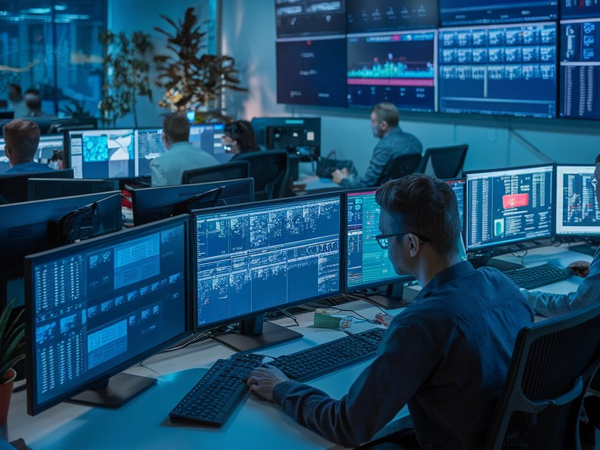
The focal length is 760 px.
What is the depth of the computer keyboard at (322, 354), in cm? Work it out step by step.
Opposite edges: (273, 365), (385, 331)
Actual size ≈ 34.0 cm
Size in pixels = √((385 − 273)² + (365 − 331)²) = 117 px
Depth = focal length × actual size ÷ size in pixels = 760 × 34.0 ÷ 117 = 220.9 cm
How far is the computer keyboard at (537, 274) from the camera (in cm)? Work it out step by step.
Opposite edges: (511, 281), (571, 270)
Actual size ≈ 24.5 cm
Size in pixels = √((571 − 511)² + (281 − 270)²) = 61 px
Depth = focal length × actual size ÷ size in pixels = 760 × 24.5 ÷ 61 = 305.2 cm
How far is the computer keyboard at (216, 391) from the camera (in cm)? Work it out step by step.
Opposite edges: (255, 353), (191, 425)
Actual size ≈ 24.5 cm
Size in pixels = √((255 − 191)² + (425 − 353)²) = 96 px
Depth = focal length × actual size ÷ size in pixels = 760 × 24.5 ÷ 96 = 194.0 cm
